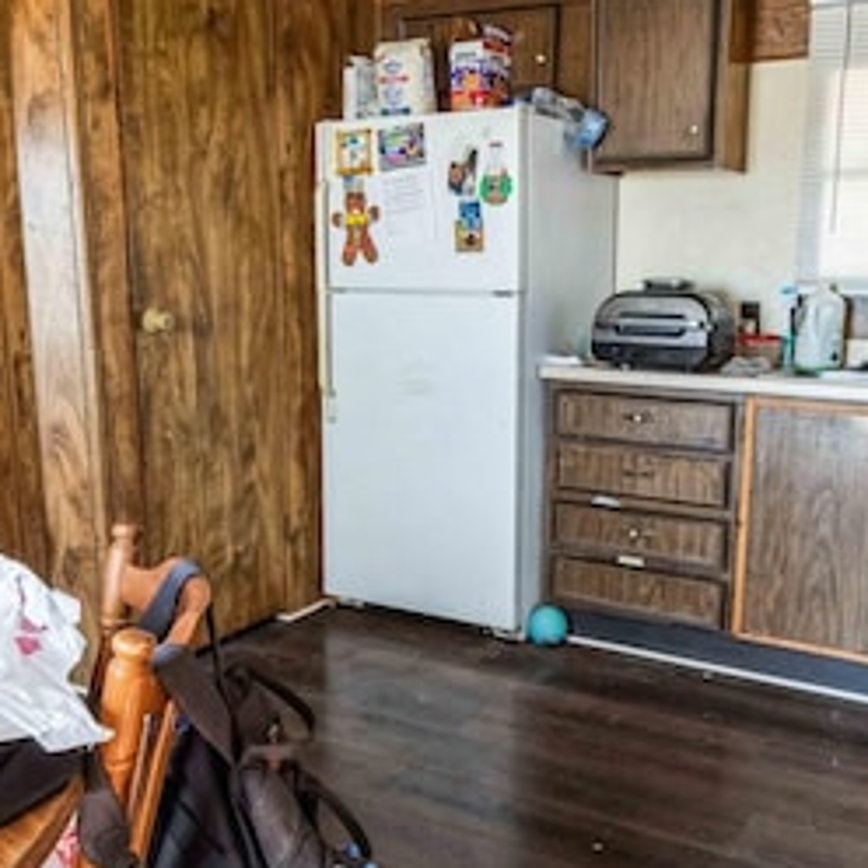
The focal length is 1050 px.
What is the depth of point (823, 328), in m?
3.418
